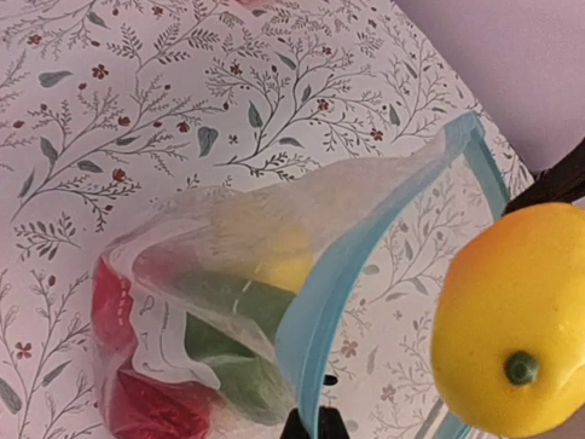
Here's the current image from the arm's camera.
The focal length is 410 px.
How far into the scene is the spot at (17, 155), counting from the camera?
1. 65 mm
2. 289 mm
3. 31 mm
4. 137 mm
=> 2.
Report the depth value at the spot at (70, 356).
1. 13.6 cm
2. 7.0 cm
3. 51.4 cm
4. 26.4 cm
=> 4.
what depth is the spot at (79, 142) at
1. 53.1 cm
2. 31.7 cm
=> 2.
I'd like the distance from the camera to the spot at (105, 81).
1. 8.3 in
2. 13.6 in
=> 2.
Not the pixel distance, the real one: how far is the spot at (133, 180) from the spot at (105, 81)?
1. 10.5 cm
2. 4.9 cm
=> 1.
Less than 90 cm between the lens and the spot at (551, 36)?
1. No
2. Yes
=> 2.
